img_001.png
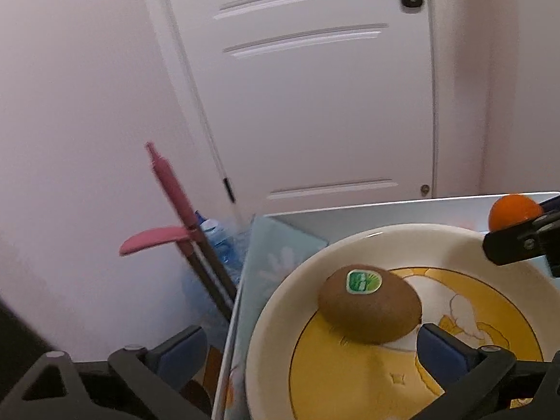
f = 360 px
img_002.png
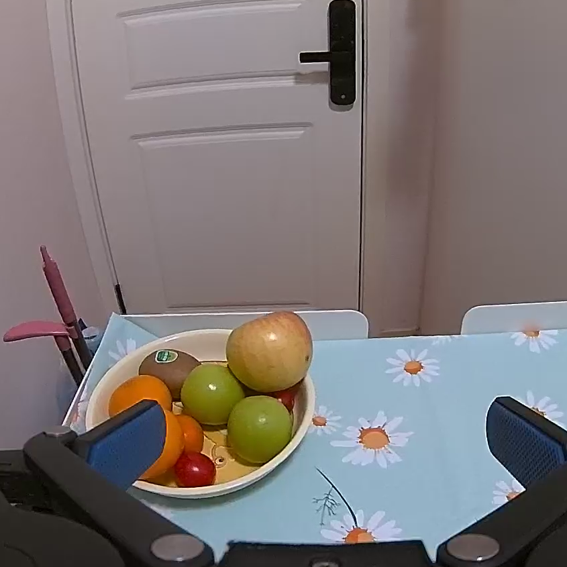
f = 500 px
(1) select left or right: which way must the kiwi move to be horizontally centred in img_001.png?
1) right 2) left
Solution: 2
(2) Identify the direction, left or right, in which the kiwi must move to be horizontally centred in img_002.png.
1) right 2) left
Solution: 1
